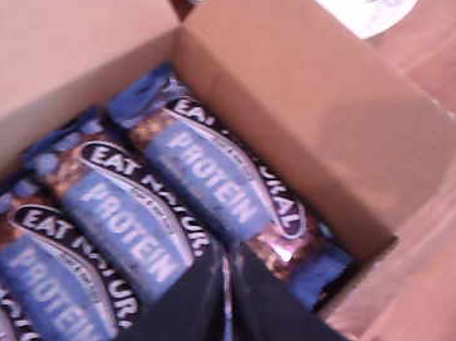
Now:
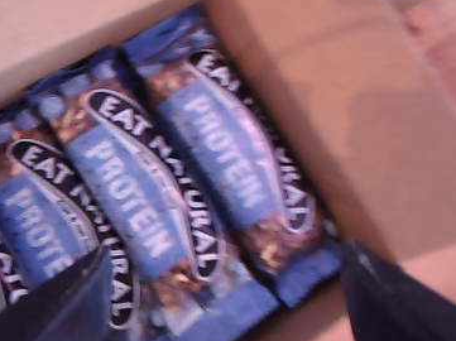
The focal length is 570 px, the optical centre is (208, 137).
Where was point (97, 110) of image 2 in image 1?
[89, 159]
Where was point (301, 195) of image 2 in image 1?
[290, 204]
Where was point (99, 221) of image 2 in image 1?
[103, 267]
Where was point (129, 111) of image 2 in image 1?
[118, 156]
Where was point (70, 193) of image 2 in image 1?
[71, 246]
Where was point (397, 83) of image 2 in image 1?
[347, 70]
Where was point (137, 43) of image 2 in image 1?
[119, 103]
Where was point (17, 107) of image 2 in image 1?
[15, 179]
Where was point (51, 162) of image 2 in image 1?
[51, 220]
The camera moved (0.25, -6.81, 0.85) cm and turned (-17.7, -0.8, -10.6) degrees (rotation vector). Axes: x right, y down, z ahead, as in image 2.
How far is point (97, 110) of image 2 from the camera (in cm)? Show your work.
Same point in image 1: (89, 159)
Lens distortion: small
Corrected for the turn = (89, 159) rotated by (17.7, 0.8, 10.6) degrees = (107, -43)
Disparity in y = -43 - 110 = -153 px
Pixels from centre = -43 - 137 = -180 px
Depth = (focal length * move down - pixels from centre * move ahead) / disparity = (570 * (-6.81) - (-180) * 0.85) / (-153) = (-3881.7 - (-153)) / (-153) = -3728.7 / (-153) = 24.4 cm
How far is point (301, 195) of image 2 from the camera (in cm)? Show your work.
Same point in image 1: (290, 204)
Lens distortion: small
Corrected for the turn = (290, 204) rotated by (17.7, 0.8, 10.6) degrees = (301, 42)
Disparity in y = 42 - 195 = -153 px
Pixels from centre = 42 - 137 = -95 px
Depth = (focal length * move down - pixels from centre * move ahead) / disparity = (570 * (-6.81) - (-95) * 0.85) / (-153) = (-3881.7 - (-80.75)) / (-153) = -3800.95 / (-153) = 24.8 cm
